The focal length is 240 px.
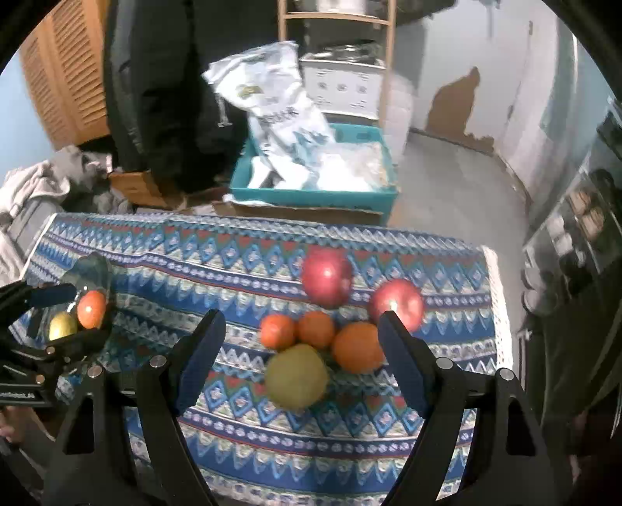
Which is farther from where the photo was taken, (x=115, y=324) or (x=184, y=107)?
(x=184, y=107)

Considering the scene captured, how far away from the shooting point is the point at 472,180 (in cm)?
102.8

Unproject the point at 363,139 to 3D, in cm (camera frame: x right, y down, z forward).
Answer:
(17.3, -30.8, 59.6)

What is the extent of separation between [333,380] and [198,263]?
0.846 ft

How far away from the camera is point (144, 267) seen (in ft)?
1.079

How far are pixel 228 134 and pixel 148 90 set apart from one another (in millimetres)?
243

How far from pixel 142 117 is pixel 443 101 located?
4.961ft

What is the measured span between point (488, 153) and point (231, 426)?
1921 millimetres

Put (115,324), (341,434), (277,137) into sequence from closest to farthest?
(341,434), (115,324), (277,137)

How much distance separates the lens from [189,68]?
15.19 inches

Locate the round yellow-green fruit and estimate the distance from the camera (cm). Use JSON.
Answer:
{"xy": [296, 376], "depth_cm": 21.8}

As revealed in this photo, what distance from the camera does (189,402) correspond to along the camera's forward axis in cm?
6.7

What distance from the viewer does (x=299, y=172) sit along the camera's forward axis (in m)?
0.510

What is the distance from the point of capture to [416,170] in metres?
1.055

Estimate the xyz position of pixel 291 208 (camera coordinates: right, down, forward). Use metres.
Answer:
(-0.019, -0.089, 0.490)

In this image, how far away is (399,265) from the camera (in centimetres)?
33.6

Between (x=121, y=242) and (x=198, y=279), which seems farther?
(x=121, y=242)

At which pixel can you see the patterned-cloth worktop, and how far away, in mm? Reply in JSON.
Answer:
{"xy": [248, 268], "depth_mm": 349}

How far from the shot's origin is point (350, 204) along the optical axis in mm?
474
